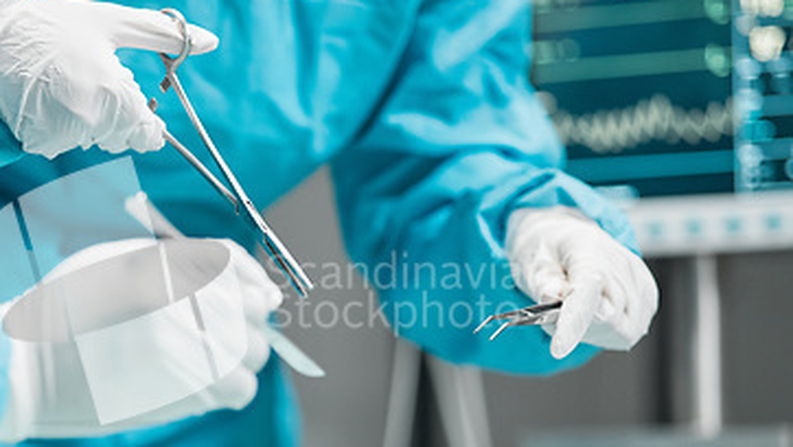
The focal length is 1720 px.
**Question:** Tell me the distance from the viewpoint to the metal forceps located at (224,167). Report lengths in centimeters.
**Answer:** around 92.3 centimeters

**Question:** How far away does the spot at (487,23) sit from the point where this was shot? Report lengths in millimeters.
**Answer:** around 1146 millimeters

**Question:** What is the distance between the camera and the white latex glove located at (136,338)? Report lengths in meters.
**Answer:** around 0.887 meters

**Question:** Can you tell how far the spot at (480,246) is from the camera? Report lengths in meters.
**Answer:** around 1.056 meters

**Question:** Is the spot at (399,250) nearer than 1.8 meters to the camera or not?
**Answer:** yes

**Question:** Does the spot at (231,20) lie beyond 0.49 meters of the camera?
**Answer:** yes

